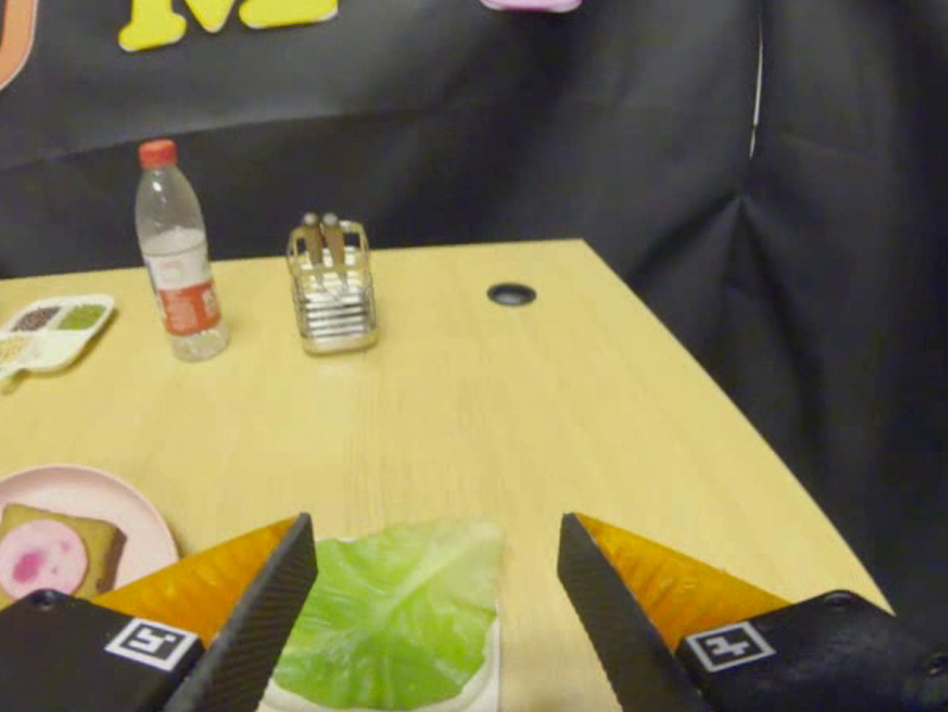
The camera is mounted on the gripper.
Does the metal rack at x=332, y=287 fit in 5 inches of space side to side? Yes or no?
Yes

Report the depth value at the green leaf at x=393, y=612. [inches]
8.6 inches

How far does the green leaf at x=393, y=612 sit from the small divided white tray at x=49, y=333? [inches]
21.0 inches

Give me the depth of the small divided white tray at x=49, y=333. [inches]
18.2 inches

